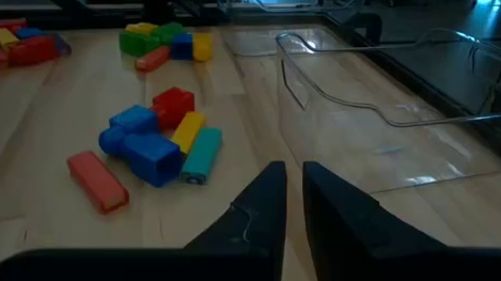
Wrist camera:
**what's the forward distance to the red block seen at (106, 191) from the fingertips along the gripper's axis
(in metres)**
Roughly 0.155 metres.

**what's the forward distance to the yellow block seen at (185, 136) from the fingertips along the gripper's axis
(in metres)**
Roughly 0.239 metres.

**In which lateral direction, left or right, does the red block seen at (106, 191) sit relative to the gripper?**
left

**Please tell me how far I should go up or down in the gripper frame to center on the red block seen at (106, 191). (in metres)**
Go 0.106 metres down.

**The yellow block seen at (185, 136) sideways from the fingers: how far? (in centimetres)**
Maybe 9.2 centimetres to the left.

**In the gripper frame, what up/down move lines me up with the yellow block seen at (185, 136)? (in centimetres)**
Shift 9.1 centimetres down.

